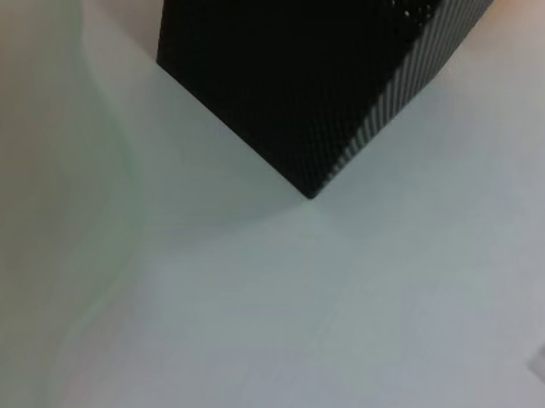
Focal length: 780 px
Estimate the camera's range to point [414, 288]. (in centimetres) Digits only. 25.5
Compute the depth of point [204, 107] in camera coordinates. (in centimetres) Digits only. 26.3
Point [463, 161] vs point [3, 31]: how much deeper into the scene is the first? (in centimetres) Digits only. 4.1
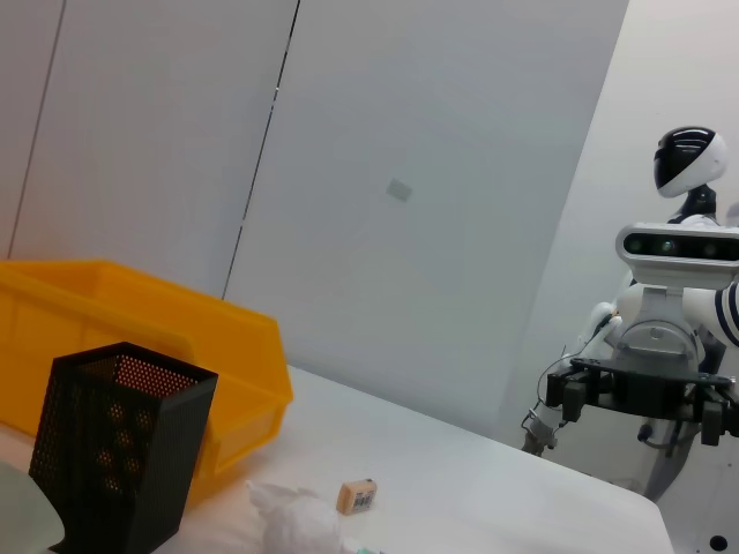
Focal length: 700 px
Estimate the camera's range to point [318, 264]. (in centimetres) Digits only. 93.1
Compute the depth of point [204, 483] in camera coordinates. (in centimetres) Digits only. 54.6
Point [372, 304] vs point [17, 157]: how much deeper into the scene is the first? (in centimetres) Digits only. 36.5
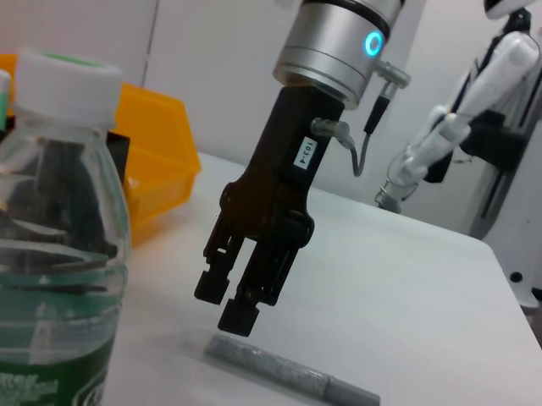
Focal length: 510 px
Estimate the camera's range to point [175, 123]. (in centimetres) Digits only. 51.2
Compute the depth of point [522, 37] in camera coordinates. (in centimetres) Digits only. 174.7
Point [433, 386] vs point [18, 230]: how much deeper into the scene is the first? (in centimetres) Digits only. 21.4
